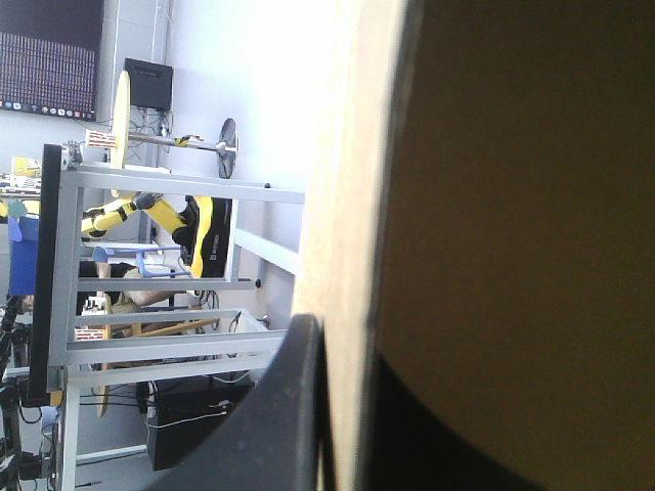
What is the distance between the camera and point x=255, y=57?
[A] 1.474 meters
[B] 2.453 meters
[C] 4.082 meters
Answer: [B] 2.453 meters
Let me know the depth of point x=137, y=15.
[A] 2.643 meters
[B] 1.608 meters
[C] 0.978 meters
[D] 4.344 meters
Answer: [D] 4.344 meters
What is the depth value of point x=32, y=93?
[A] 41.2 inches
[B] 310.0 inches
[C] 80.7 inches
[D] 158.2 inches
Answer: [D] 158.2 inches
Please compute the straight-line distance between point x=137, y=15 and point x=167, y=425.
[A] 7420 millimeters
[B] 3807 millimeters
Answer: [B] 3807 millimeters
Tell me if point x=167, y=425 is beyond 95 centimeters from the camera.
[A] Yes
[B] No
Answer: [A] Yes
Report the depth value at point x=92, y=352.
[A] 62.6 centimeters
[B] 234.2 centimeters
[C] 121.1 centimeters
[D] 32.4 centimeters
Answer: [C] 121.1 centimeters
